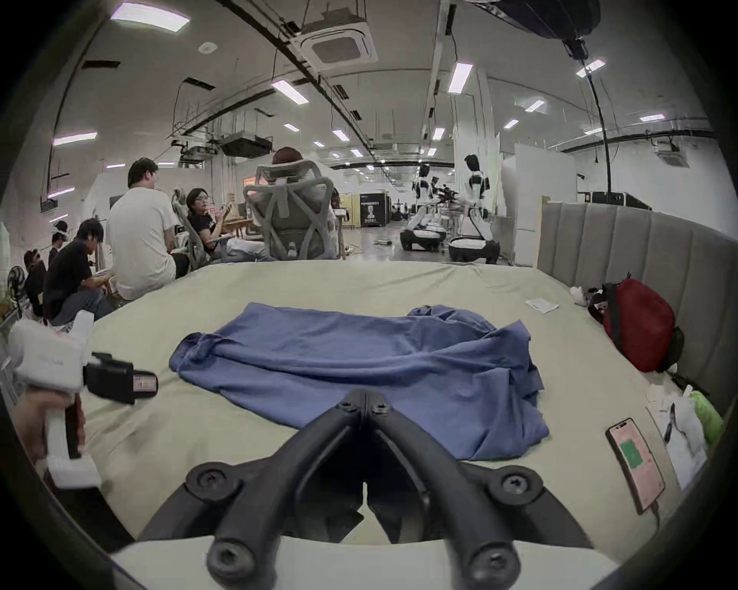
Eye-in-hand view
Operator: Give the depth of point (326, 249) relative to the camera.
Robot: Around 1.39 meters
Operator: Give the depth of point (294, 356) relative to the camera.
Robot: Around 0.36 meters
Operator: Give the depth of point (280, 138) relative to the camera.
Robot: Around 5.68 meters
Operator: Give the depth of point (470, 453) relative to the camera.
Robot: Around 0.18 meters
Operator: Give the depth of point (202, 316) relative to the camera.
Robot: Around 0.52 meters
